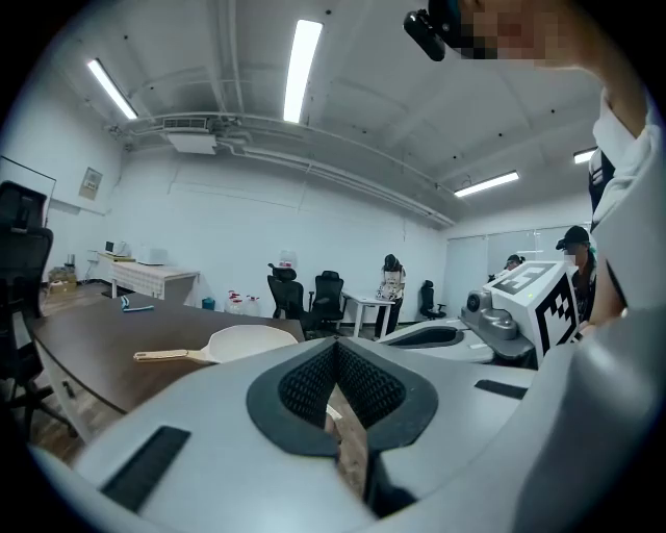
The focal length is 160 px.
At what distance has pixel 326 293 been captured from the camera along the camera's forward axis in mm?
2953

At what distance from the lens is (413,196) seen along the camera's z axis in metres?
3.785

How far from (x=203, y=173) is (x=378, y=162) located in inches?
151.22

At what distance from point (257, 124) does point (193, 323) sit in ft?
10.639

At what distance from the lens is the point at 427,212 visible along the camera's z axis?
12.557 feet

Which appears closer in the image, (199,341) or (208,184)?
(199,341)

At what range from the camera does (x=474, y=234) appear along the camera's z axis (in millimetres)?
3639

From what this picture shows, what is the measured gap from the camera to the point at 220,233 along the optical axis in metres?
2.499

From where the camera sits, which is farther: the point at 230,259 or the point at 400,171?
the point at 400,171

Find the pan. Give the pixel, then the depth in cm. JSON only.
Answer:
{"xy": [245, 340], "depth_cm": 54.3}

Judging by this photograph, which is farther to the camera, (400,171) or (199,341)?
(400,171)

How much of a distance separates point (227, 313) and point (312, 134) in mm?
3258

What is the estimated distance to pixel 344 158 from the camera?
10.315 feet

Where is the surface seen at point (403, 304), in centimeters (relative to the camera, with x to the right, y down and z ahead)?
(176.9, 106.1, 382.1)

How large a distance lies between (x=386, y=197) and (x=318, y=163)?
1650 mm

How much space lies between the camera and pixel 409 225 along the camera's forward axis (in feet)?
13.520

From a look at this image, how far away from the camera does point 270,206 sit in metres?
2.841

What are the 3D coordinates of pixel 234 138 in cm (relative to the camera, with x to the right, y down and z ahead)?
(-171.4, -214.0, 201.2)
